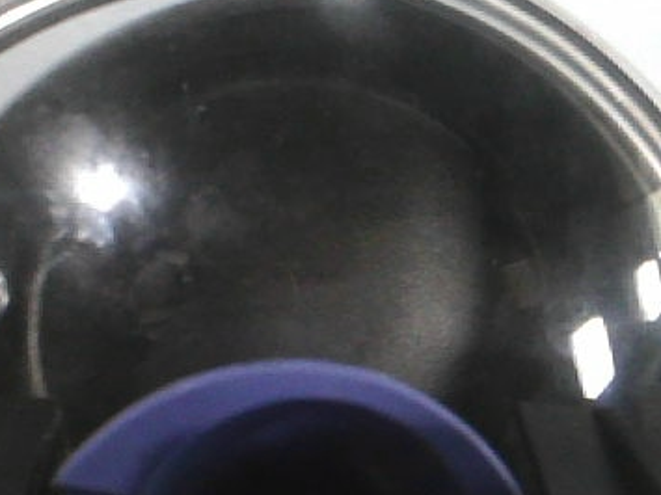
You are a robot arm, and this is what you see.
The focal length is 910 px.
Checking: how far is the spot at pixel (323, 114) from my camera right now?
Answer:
21.6 cm
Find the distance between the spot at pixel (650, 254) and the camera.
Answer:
20.0 cm
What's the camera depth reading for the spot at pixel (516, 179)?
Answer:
21.6 cm
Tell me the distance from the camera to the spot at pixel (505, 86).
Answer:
20.6 cm
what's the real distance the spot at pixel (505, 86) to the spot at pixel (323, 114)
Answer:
4.2 cm
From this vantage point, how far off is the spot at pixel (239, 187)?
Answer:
21.6 cm
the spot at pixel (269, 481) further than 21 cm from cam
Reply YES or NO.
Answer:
NO
